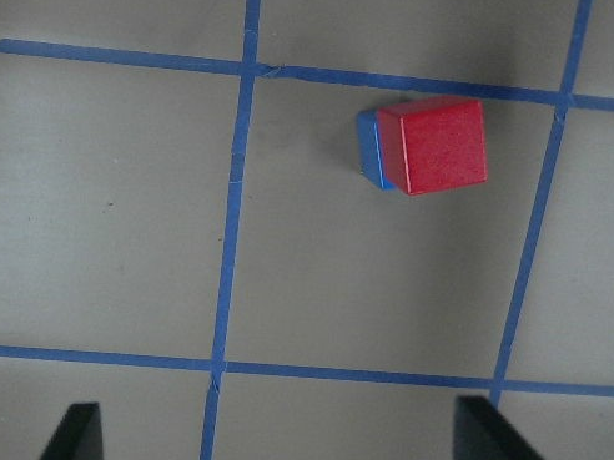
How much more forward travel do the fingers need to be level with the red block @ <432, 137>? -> 18.9 cm
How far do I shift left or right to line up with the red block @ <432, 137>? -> 10.5 cm right
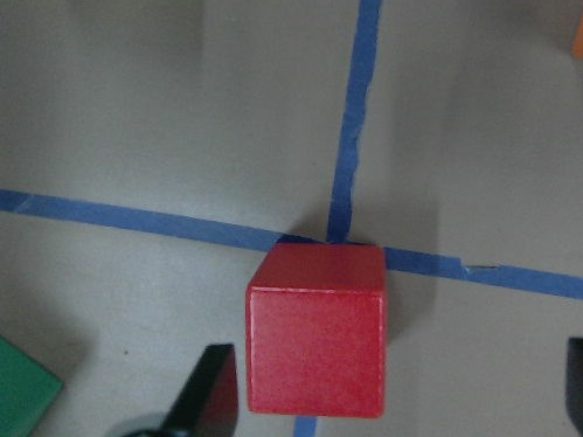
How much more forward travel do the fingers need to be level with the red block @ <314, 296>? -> 2.9 cm
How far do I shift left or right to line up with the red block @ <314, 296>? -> 2.7 cm left
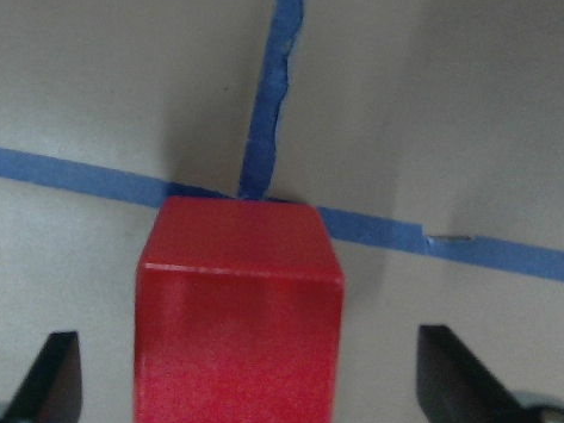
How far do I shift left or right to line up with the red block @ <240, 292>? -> 0.3 cm left
